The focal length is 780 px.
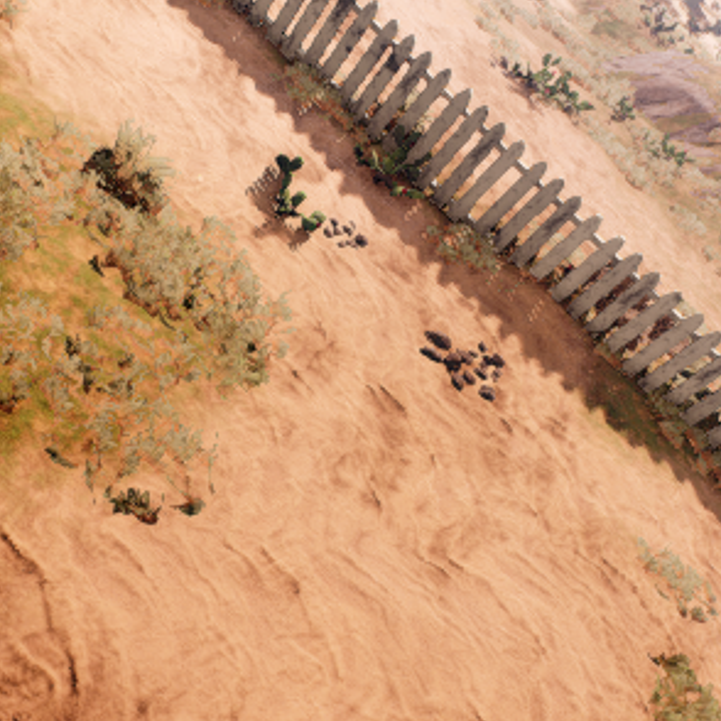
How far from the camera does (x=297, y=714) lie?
358cm

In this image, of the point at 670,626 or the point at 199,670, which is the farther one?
the point at 670,626

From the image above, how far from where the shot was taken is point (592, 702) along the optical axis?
4672mm

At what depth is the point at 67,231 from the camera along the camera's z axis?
4.65 meters

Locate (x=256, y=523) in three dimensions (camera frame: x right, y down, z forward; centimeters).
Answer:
(-58, 90, 424)

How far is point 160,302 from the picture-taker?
15.7ft

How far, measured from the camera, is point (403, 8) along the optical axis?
1150 cm

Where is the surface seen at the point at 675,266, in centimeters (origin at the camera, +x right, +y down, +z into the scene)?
(432, -130, 1180)

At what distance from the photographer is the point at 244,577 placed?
13.0 ft

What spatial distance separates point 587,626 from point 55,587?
135 inches

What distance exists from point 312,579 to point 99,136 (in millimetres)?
3454

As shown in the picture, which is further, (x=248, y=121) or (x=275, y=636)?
(x=248, y=121)

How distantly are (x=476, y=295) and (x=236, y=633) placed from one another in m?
4.67

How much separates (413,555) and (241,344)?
5.55ft

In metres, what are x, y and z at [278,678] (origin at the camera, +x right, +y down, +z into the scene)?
(-0.41, 1.53, 3.70)

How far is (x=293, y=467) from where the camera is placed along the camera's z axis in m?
4.68

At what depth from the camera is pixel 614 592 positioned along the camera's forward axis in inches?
222

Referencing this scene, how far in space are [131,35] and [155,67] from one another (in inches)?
17.4

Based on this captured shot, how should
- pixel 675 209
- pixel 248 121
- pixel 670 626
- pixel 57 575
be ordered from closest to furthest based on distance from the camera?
pixel 57 575 < pixel 670 626 < pixel 248 121 < pixel 675 209

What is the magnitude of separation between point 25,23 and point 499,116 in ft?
22.7

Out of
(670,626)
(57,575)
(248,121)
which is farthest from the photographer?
(248,121)

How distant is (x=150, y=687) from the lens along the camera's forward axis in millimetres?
3245

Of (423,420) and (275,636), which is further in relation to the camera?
(423,420)
